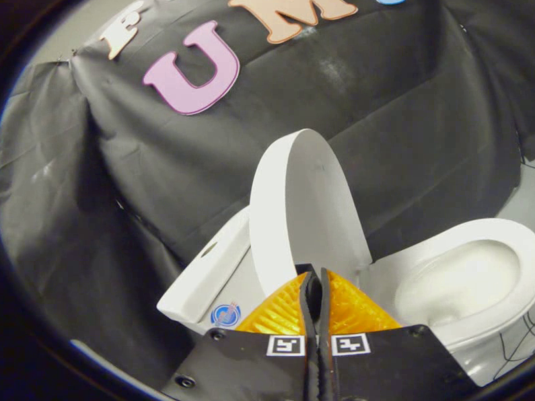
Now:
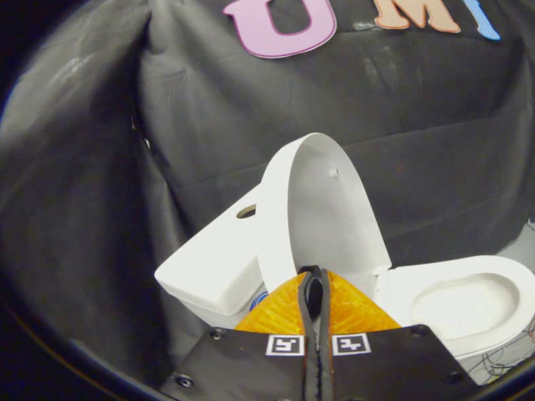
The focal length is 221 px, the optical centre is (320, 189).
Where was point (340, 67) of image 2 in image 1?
[257, 97]
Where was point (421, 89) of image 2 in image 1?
[341, 84]
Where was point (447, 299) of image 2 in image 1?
[449, 275]
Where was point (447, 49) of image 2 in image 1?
[351, 34]
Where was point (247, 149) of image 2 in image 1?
[215, 194]
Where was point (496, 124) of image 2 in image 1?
[439, 85]
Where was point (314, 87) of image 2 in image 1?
[244, 123]
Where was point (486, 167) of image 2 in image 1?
[448, 130]
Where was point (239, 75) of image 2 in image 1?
[181, 136]
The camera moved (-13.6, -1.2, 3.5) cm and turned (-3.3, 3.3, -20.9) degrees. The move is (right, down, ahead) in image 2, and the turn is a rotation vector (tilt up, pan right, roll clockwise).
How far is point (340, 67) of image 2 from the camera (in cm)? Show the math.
Same point in image 1: (257, 97)
Lens distortion: too large to triangulate
Estimated depth ≈ 48.9 cm
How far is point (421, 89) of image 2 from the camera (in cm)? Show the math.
Same point in image 1: (341, 84)
Lens distortion: too large to triangulate
Estimated depth ≈ 52.8 cm
